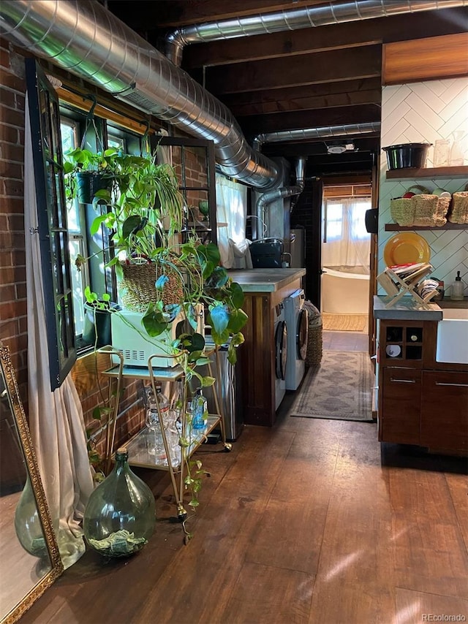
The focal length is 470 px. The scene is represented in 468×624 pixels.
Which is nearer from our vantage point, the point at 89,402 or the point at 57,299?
the point at 57,299

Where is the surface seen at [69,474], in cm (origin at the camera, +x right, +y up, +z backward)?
(-72, -71, -203)

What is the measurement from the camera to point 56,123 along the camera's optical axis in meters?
2.00

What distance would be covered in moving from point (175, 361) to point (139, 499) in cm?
64

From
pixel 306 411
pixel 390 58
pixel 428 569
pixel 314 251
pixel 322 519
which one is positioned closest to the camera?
pixel 428 569

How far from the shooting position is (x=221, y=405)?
2.88 meters

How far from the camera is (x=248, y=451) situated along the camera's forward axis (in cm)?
289

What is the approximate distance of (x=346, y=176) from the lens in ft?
21.5

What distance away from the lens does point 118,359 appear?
7.82ft

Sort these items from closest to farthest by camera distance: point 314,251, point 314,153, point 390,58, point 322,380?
point 390,58, point 322,380, point 314,153, point 314,251

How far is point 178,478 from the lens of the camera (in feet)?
8.38

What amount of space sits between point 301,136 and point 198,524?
371 centimetres

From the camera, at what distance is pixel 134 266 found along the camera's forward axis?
7.16 feet

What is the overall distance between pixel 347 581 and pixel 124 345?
1410mm

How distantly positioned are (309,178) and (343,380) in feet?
11.0

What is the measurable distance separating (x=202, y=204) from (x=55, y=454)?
223 cm

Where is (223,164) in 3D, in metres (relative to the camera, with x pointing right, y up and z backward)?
(-0.09, 1.21, -3.82)

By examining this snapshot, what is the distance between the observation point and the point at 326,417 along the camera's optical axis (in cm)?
343

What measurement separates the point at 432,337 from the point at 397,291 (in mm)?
334

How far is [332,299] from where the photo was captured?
802cm

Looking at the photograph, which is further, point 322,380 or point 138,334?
point 322,380

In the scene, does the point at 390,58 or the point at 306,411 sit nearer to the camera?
the point at 390,58

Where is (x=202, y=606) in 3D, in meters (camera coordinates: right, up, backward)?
(-0.11, -1.06, -1.67)
